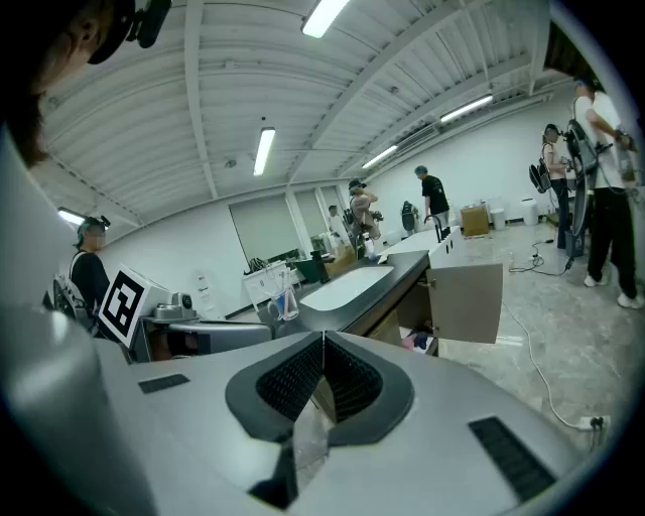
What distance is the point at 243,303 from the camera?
10.830 ft

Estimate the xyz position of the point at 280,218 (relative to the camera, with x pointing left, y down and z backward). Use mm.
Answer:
(1198, -1091, -4090)

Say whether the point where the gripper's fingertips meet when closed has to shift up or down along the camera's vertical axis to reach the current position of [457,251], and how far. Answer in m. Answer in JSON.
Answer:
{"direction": "up", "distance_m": 0.129}

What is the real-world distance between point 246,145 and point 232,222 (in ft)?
6.151

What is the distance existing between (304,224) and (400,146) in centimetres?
354.4

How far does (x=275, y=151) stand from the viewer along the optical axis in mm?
2351

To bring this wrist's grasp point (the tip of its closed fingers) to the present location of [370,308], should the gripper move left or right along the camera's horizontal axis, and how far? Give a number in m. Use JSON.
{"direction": "right", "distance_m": 0.147}

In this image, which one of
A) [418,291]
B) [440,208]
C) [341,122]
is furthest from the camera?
[341,122]

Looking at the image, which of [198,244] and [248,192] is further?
[248,192]

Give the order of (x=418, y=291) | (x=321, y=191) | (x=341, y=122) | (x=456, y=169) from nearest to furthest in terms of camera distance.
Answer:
(x=418, y=291) < (x=341, y=122) < (x=456, y=169) < (x=321, y=191)

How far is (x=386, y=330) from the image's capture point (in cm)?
47.6

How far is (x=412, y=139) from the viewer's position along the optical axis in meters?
3.046

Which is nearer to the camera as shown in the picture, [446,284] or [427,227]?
[446,284]

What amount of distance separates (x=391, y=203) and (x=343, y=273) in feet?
16.666

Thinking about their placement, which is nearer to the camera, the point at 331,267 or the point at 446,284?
the point at 446,284

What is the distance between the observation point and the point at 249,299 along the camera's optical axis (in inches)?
133.36

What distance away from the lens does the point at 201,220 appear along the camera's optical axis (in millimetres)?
2941

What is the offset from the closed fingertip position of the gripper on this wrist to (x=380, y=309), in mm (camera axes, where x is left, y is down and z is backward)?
(-188, 115, -350)

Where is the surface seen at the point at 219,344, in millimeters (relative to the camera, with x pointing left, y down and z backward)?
(104, 87, -123)

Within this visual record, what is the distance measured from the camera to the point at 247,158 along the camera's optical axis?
2.439 meters

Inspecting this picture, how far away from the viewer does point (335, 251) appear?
3.511m

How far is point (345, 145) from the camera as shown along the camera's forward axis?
3.152m

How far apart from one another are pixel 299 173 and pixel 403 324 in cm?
427.1

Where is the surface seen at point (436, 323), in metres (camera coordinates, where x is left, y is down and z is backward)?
(-0.649, 0.377, -0.719)

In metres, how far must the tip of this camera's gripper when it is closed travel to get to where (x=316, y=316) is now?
0.400

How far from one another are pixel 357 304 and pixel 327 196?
488.8cm

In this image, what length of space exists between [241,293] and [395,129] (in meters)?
5.177
